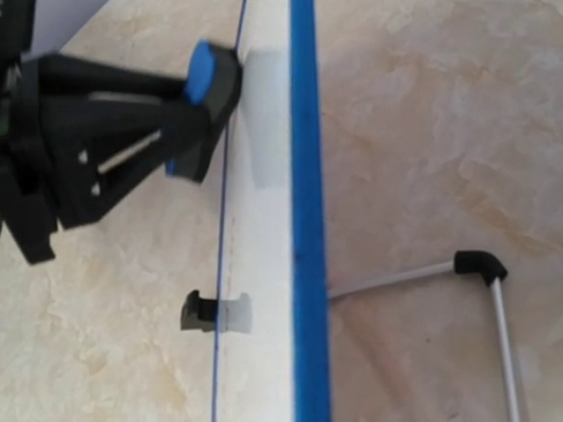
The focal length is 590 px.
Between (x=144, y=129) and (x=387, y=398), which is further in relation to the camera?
(x=144, y=129)

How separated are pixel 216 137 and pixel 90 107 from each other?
0.224 feet

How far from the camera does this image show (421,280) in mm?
276

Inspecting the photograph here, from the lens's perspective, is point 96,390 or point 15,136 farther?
point 96,390

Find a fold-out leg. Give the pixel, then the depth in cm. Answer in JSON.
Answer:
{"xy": [487, 268], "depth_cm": 25.8}

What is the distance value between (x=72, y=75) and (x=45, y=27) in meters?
0.43

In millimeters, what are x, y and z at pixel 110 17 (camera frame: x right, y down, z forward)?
(-179, -202, 588)

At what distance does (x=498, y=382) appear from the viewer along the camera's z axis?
0.23 meters

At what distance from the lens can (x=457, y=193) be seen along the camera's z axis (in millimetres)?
287

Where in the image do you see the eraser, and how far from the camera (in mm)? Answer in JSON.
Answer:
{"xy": [201, 70], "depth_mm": 279}

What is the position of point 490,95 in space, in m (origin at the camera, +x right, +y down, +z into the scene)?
(0.113, -0.063, 0.303)

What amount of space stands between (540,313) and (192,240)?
216 millimetres

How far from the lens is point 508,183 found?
275 millimetres

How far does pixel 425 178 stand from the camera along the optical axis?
0.989 feet

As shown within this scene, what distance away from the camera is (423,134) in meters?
0.31

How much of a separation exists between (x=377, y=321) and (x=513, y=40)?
0.571 ft

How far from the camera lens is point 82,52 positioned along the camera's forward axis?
58.6 centimetres

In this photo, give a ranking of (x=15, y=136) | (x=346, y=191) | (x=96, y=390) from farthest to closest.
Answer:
(x=96, y=390) → (x=346, y=191) → (x=15, y=136)

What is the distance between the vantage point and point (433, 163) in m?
0.30
